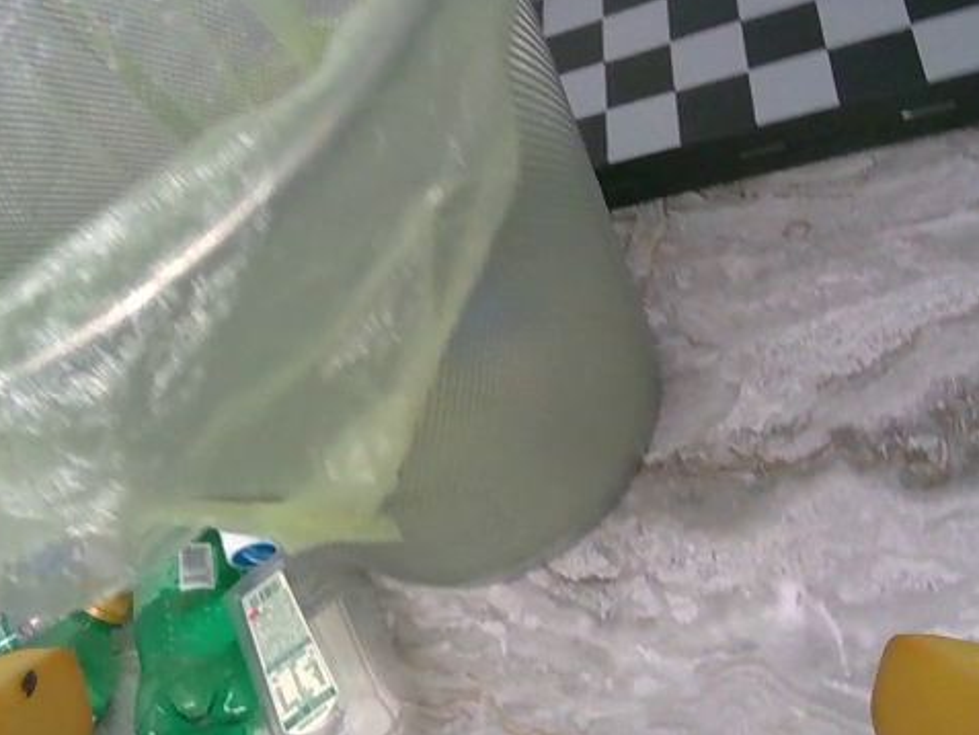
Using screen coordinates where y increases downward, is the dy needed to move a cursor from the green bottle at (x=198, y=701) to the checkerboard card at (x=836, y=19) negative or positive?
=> negative
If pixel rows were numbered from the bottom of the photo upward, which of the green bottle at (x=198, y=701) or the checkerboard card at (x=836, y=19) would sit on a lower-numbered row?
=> the green bottle
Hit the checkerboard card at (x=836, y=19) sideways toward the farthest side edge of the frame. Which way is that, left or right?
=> left
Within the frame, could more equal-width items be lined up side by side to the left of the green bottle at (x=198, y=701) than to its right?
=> no
